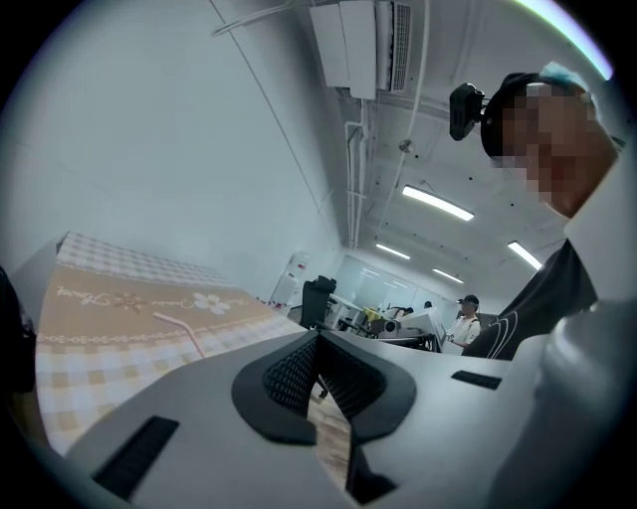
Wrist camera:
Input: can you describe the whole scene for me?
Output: it's a wide fisheye view of a white room with bright strip lights on the ceiling, with a dark gripper in the foreground. on the left there's a table with a beige and white checkered cloth and a bent straw on it. a person in a dark cap with a blurred face is close on the right, and another person in a cap is further back near some office stuff.
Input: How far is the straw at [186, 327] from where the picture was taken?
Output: 0.35 m
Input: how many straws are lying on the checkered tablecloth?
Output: just one
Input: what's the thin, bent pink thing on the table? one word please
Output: straw
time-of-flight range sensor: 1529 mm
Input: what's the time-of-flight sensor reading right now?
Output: 1529 mm
